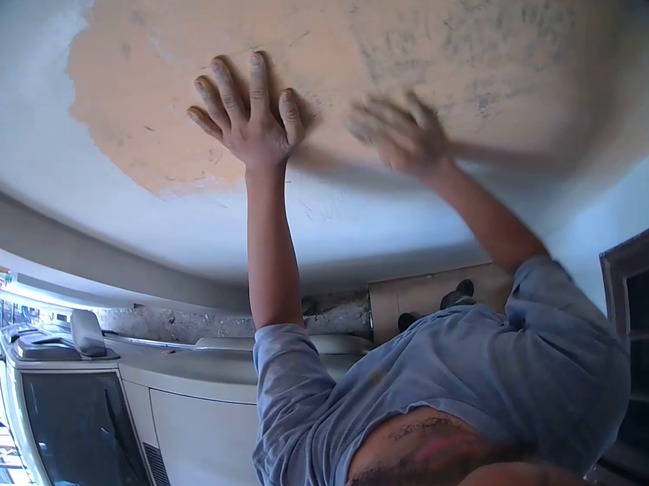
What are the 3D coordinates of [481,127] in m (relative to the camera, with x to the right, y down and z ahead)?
(0.232, -0.170, 0.315)

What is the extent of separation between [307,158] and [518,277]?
0.350 m

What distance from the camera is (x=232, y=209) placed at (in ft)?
1.606

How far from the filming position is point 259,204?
342mm

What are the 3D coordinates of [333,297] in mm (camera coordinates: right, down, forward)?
(60, 378, 1817)

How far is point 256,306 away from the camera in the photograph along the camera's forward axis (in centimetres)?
37.8

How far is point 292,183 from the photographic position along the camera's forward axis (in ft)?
1.454

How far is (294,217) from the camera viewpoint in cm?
55.7

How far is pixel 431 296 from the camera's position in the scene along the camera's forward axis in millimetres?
1468

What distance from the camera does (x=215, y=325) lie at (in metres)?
2.039

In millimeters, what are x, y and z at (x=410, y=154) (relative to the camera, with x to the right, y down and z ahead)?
(110, -113, 314)

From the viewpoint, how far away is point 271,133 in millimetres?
278

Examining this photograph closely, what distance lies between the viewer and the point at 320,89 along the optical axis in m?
0.260

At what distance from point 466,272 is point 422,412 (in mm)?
1501
